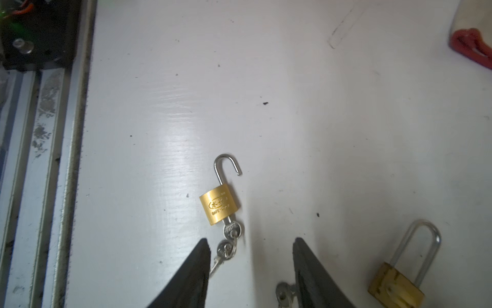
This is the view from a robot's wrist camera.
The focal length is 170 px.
If this photo were mirrored horizontally, on which side of the brass padlock seen at (393, 290) would the gripper appear, left or right? Format: JSON
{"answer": "right"}
To measure how far the brass padlock seen at (393, 290) is from the gripper, holding the tape's zero end at the gripper, which way would the tape run as seen from the camera, left or right? Format: JSON
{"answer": "right"}
